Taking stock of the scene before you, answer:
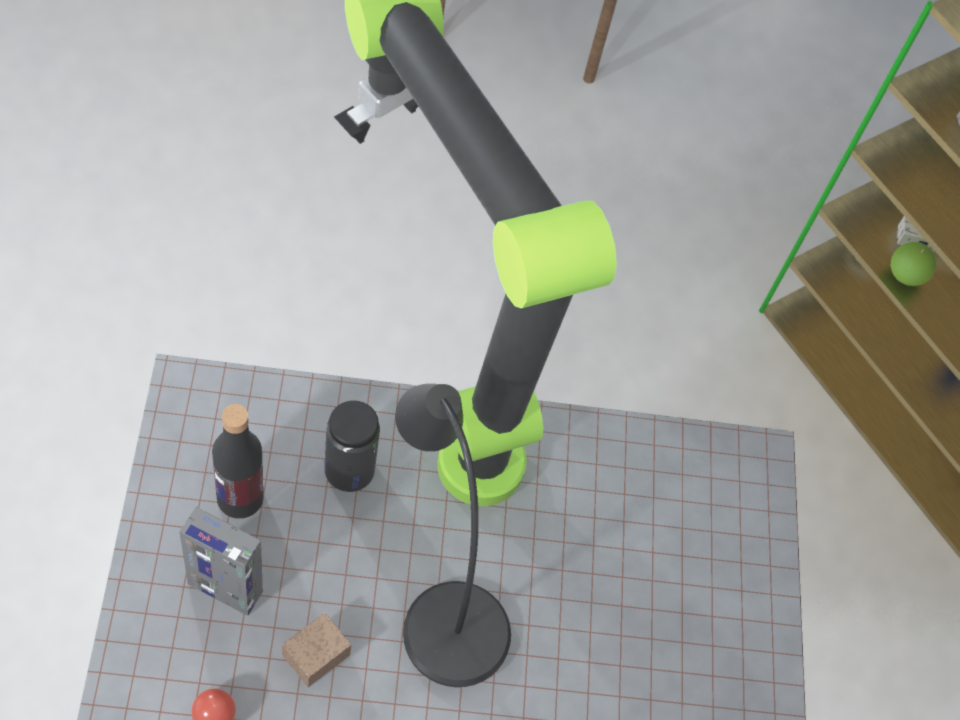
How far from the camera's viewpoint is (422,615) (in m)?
1.788

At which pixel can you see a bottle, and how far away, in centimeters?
[238, 465], 171.5 centimeters

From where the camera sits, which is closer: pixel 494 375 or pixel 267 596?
pixel 494 375

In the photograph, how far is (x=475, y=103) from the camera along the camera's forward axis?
1.556m

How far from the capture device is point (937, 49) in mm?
3601

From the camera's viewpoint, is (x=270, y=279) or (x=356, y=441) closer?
(x=356, y=441)

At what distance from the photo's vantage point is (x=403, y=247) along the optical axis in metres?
3.114

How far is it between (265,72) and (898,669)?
1.893 m

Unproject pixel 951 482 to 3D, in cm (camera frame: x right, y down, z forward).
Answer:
(97.7, 25.4, 296.9)

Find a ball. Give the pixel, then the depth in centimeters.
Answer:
(213, 705), 166.9 centimeters

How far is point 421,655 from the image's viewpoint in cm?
176.3

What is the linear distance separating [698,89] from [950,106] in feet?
3.390

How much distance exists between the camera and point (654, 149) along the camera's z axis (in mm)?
3333

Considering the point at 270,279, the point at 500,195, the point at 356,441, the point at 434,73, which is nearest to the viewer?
the point at 500,195

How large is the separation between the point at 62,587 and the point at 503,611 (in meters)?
1.170

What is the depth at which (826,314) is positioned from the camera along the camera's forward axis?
3142 mm

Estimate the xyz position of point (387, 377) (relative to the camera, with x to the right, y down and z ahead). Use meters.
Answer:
(-0.190, 0.036, 2.951)

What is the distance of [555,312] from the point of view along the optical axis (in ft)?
4.857

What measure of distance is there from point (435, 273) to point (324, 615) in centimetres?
143.5
